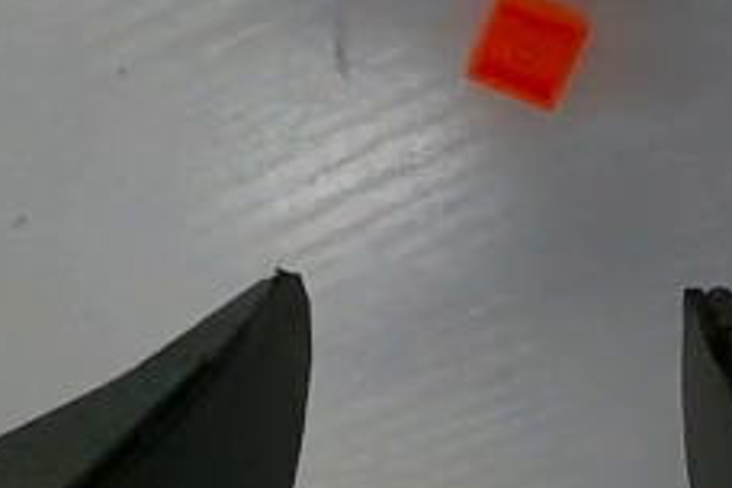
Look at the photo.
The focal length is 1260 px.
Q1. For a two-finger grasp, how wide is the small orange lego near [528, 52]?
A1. 1.6 cm.

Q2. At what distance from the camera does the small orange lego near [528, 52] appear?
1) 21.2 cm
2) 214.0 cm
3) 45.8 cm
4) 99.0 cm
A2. 1

